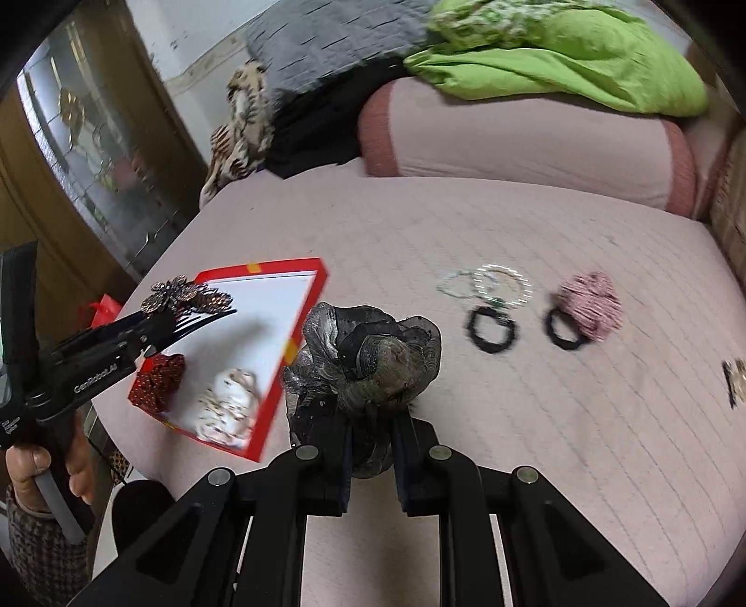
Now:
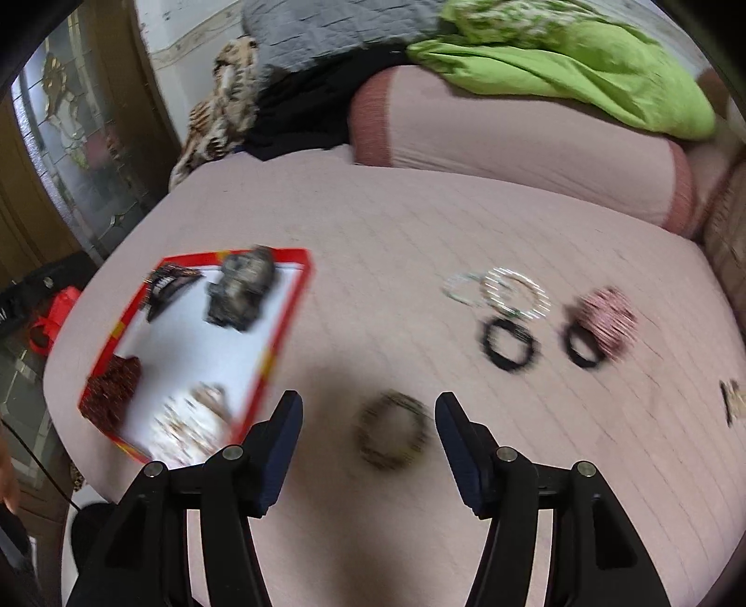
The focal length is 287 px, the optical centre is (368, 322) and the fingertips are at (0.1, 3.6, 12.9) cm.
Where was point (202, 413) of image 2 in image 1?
[236, 389]
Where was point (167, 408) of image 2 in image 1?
[207, 390]
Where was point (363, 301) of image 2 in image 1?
[366, 299]
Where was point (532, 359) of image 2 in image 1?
[514, 342]
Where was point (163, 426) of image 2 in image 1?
[204, 404]
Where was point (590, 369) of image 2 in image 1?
[572, 349]
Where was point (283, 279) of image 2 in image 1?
[299, 284]
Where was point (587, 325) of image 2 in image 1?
[566, 309]
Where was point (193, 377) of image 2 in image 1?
[228, 365]
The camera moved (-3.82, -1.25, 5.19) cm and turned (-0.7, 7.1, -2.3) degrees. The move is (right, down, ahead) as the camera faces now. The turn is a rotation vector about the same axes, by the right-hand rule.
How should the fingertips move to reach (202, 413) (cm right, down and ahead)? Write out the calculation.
Same point in image 1: (236, 389)
Lens distortion: too large to triangulate
Estimated depth: about 18.7 cm
Right of the camera: about -12.8 cm
Down from the camera: about 7.0 cm
Offset = (right, down, depth) - fingertips = (-12.8, 7.0, 18.7) - (0.1, 3.6, 12.9) = (-12.9, 3.4, 5.8) cm
If I closed now, would that point be between the fingertips? no
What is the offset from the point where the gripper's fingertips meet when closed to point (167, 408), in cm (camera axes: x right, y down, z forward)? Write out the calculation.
Same point in image 1: (207, 390)
Lens distortion: too large to triangulate
Estimated depth: about 20.0 cm
Right of the camera: about -17.8 cm
Down from the camera: about 7.6 cm
Offset = (right, down, depth) - fingertips = (-17.8, 7.6, 20.0) - (0.1, 3.6, 12.9) = (-17.9, 4.0, 7.1) cm
If I closed now, would that point be between the fingertips? no
